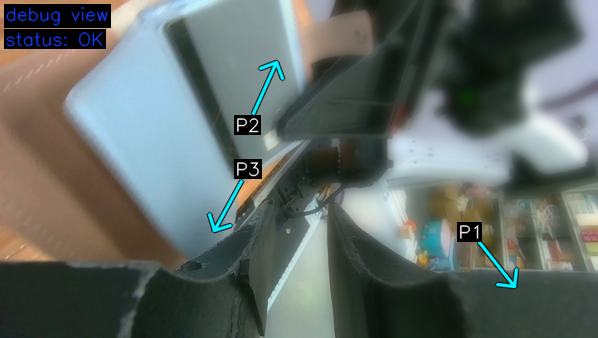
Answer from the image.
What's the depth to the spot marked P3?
0.141 meters
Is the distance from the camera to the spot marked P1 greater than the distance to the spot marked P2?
no
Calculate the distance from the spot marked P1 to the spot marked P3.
0.127 meters
